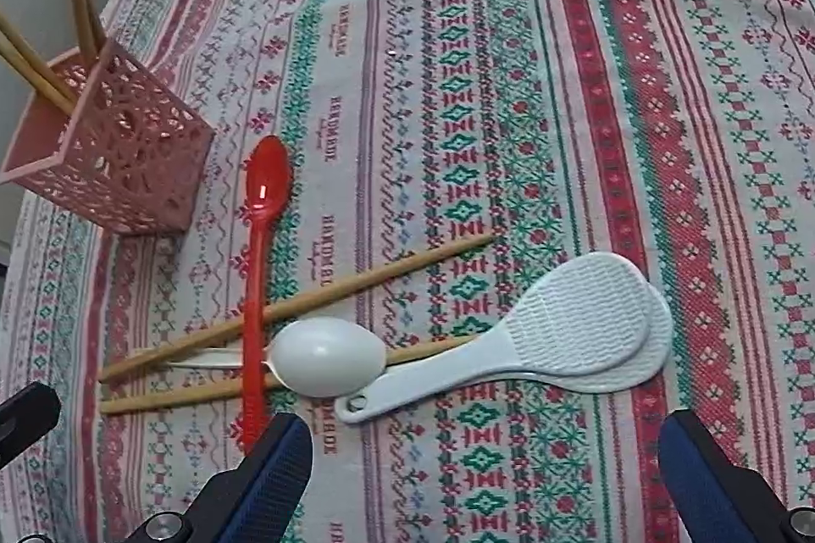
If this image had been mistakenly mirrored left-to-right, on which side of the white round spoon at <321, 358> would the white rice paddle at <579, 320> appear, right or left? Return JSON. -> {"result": "left"}
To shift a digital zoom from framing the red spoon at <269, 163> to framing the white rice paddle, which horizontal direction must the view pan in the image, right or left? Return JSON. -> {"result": "right"}
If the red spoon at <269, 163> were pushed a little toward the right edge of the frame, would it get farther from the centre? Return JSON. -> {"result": "no"}
